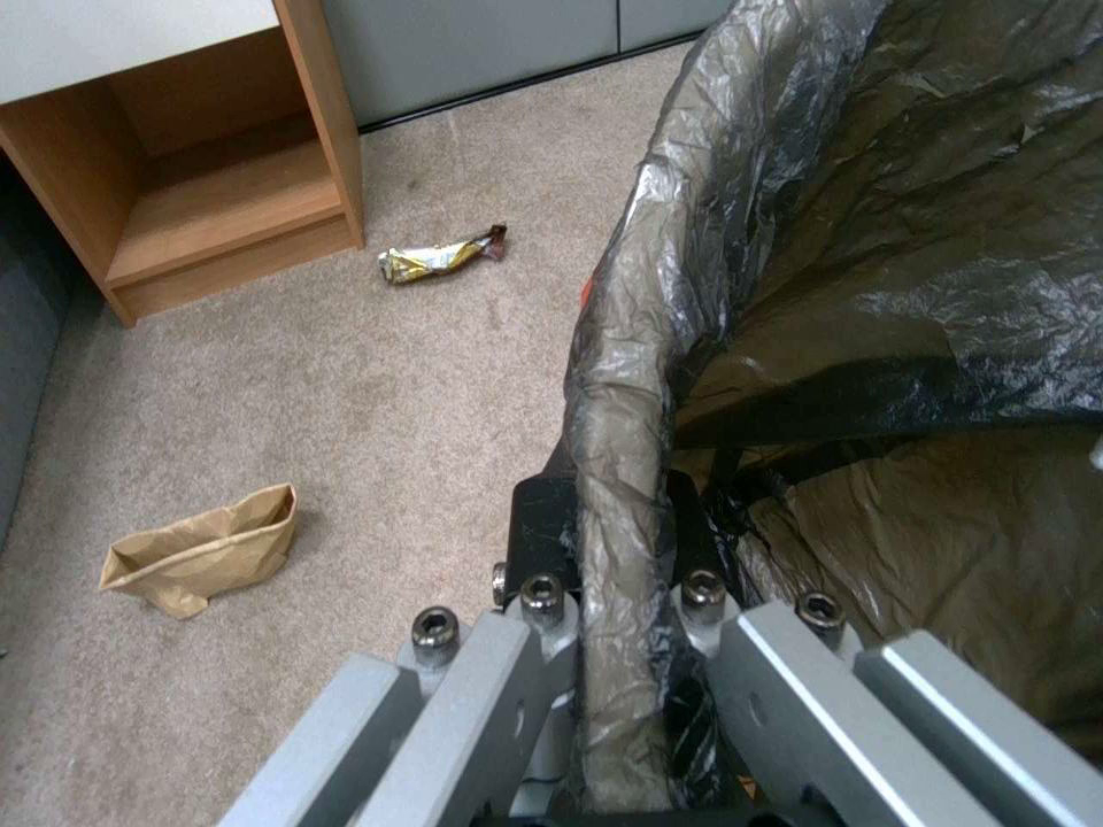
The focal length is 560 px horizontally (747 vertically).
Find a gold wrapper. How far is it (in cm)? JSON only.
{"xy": [442, 255], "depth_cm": 91.9}
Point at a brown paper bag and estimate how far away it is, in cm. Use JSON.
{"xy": [201, 553], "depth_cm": 62.9}
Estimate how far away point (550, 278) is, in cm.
88.2
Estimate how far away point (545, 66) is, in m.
1.23
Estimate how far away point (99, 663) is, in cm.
64.3
